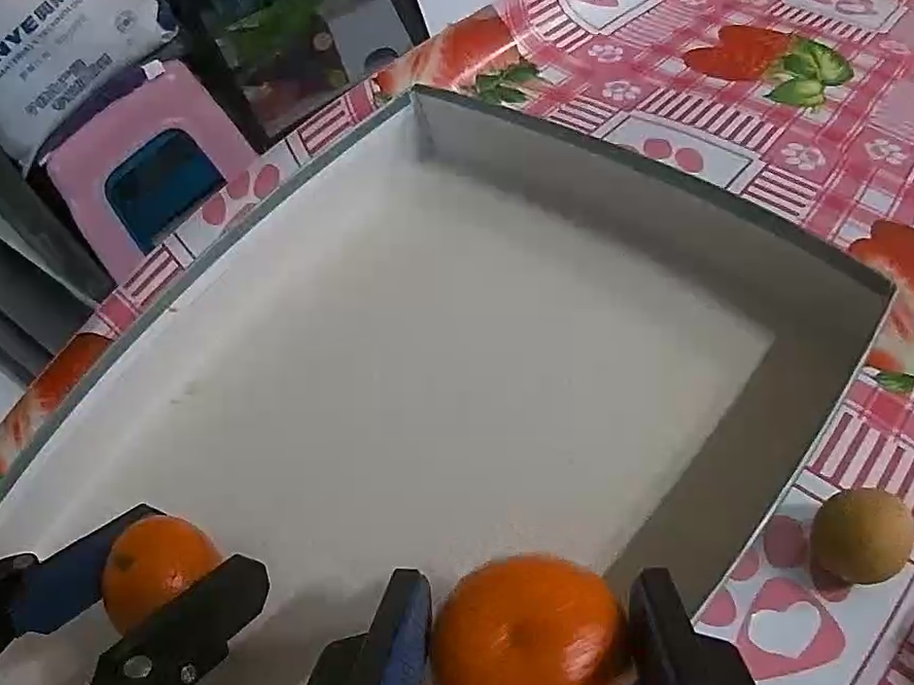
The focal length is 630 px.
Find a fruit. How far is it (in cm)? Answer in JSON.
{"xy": [531, 657], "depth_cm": 9.8}
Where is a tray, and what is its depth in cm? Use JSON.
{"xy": [491, 332], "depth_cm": 21.4}
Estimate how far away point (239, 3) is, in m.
1.01
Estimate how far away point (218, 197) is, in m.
0.23
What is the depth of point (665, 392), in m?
0.19
